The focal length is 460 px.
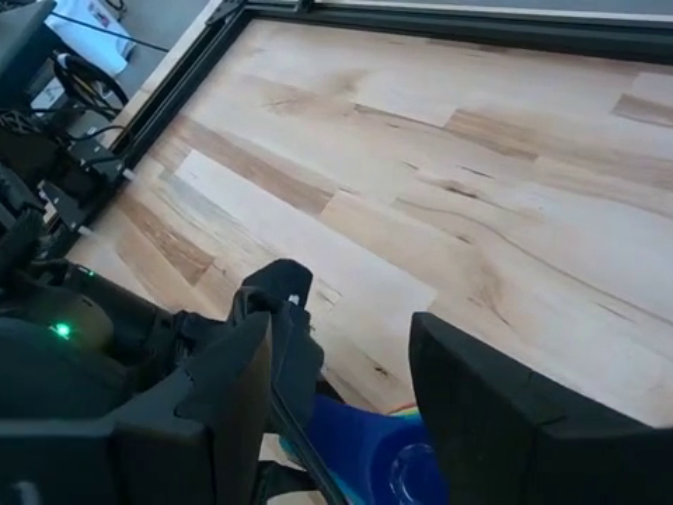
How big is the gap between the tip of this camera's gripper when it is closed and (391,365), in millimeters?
242

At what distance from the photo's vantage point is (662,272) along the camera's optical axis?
0.948 ft

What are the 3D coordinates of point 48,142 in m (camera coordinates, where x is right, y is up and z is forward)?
(-0.396, 0.152, 0.591)

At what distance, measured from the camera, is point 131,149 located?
0.69 meters

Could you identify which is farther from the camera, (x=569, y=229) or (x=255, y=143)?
(x=255, y=143)

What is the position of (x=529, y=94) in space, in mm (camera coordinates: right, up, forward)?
(161, 133, 397)

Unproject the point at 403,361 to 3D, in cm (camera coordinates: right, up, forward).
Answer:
(4.8, -8.0, 33.8)

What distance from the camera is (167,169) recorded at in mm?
632

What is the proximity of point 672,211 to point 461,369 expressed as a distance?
0.30 meters

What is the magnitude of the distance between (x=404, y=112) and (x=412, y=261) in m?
0.17

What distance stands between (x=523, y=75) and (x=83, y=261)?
23.41 inches

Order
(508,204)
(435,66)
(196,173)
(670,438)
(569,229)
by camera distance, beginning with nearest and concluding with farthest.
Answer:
(670,438) → (569,229) → (508,204) → (435,66) → (196,173)

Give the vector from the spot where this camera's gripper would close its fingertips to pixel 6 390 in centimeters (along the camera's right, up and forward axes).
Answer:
(-10.9, -2.6, 2.9)

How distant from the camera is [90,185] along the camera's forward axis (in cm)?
65.4

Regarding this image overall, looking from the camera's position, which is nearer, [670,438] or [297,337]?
[670,438]

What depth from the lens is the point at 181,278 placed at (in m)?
0.50

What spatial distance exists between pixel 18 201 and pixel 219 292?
11.04 inches

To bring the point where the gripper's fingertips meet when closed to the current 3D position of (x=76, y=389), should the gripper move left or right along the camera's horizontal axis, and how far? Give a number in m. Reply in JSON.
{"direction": "left", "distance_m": 0.089}

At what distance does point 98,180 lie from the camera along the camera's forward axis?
660 mm

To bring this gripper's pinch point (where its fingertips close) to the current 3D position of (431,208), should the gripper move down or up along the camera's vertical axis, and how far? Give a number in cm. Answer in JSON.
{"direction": "up", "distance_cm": 5.7}

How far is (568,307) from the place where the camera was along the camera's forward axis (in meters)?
0.30

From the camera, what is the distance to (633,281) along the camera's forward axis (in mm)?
294

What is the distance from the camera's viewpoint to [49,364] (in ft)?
0.46

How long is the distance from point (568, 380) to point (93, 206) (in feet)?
2.11

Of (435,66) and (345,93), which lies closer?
(435,66)

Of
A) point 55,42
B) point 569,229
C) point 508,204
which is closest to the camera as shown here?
point 569,229
